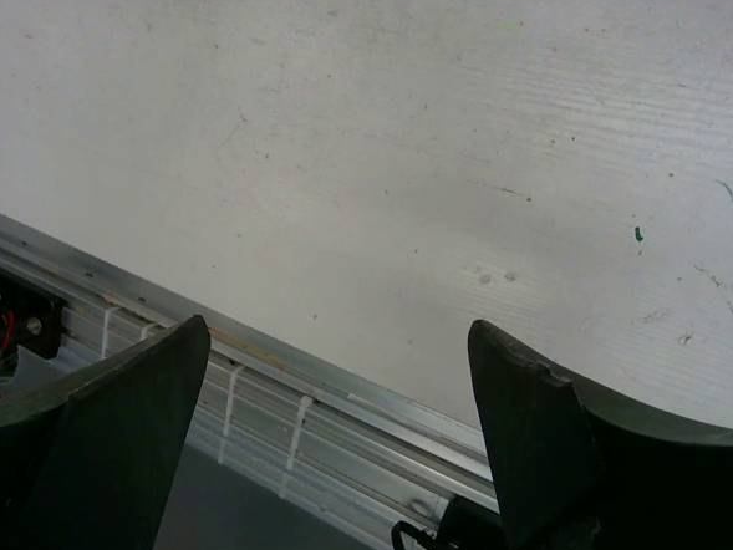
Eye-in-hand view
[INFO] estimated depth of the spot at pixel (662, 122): 0.26 metres
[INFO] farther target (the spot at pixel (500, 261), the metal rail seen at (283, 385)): The metal rail seen at (283, 385)
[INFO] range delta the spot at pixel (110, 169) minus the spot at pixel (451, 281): 0.10 metres
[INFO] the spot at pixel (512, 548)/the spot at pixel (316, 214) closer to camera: The spot at pixel (512, 548)
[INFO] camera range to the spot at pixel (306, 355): 0.37 metres
